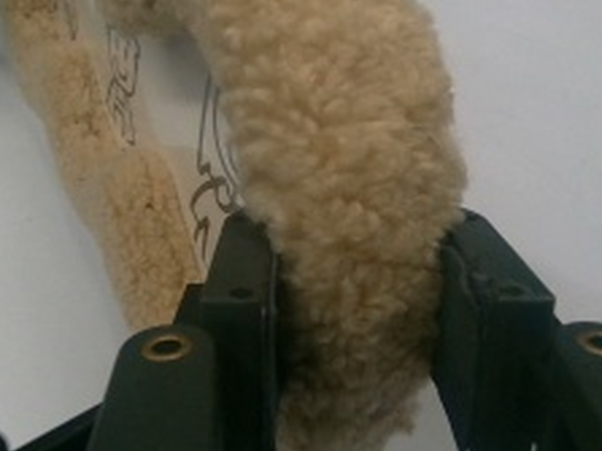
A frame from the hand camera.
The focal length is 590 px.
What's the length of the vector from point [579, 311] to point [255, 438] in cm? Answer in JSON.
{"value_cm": 13.7}
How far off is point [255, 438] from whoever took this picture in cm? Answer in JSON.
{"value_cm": 7.6}
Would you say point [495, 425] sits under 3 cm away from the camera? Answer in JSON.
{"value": false}
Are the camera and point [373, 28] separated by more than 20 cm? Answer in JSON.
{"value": false}
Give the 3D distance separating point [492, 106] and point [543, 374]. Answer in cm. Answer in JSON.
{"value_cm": 19.6}
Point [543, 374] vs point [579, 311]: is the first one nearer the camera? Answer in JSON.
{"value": true}
